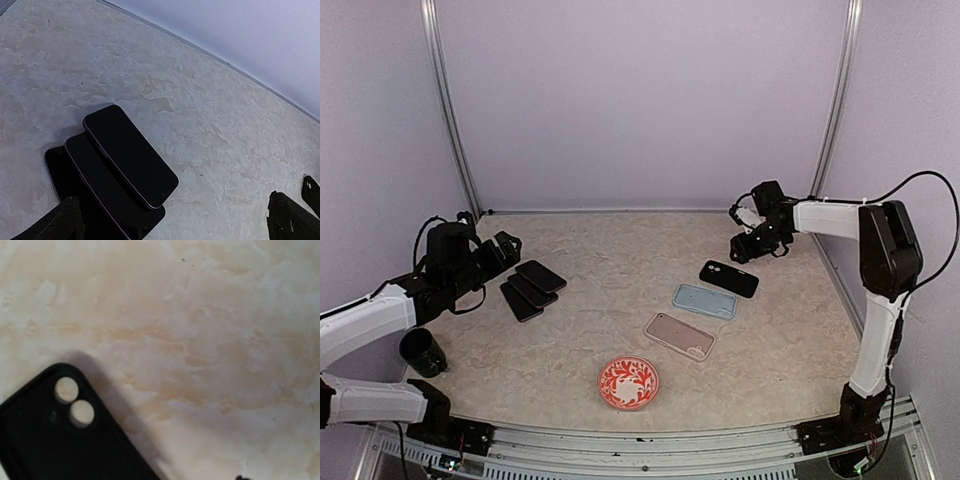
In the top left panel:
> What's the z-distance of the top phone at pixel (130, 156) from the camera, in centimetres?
approx. 27.6 centimetres
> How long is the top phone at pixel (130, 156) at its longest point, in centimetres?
approx. 14.6 centimetres
